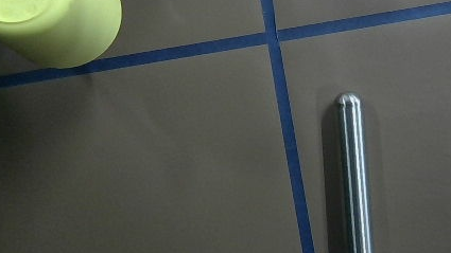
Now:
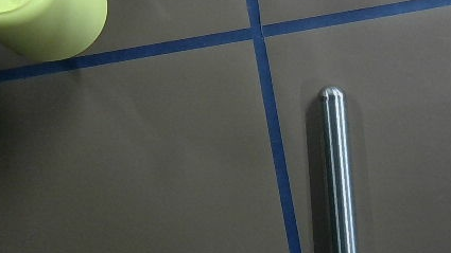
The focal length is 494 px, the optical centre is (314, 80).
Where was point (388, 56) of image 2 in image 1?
[406, 62]
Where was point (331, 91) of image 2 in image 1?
[348, 98]
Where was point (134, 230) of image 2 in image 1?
[146, 237]
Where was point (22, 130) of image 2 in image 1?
[33, 136]
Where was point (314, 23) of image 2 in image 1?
[331, 28]
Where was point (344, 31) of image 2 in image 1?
[361, 36]
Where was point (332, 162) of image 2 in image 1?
[349, 170]
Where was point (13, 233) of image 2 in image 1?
[24, 239]
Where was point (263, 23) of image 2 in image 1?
[279, 28]
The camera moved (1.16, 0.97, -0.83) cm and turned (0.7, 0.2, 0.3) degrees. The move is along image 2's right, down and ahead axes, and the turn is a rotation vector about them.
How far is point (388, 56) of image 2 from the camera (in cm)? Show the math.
Match in image 1: (406, 62)
Lens distortion: small
Corrected for the turn = (406, 62) rotated by (-0.7, -0.2, -0.3) degrees = (404, 68)
Parallax in x = 404 - 388 = 16 px
Pixels from centre = 404 - 314 = 90 px
Depth = (focal length × move right - pixels from centre × move ahead) / parallax = (494 × 1.16 - 90 × (-0.83)) / 16 = (573.04 - (-74.7)) / 16 = 647.74 / 16 = 40.5 cm
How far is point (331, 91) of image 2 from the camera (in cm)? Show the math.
Match in image 1: (348, 98)
Lens distortion: small
Corrected for the turn = (348, 98) rotated by (-0.7, -0.2, -0.3) degrees = (346, 104)
Parallax in x = 346 - 331 = 15 px
Pixels from centre = 346 - 314 = 32 px
Depth = (focal length × move right - pixels from centre × move ahead) / parallax = (494 × 1.16 - 32 × (-0.83)) / 15 = (573.04 - (-26.56)) / 15 = 599.6 / 15 = 40.0 cm
